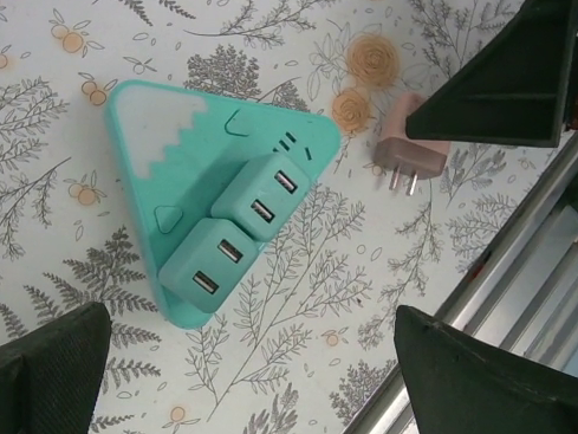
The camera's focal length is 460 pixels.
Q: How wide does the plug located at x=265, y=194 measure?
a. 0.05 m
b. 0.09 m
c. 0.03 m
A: c. 0.03 m
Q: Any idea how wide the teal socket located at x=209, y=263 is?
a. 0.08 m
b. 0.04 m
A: b. 0.04 m
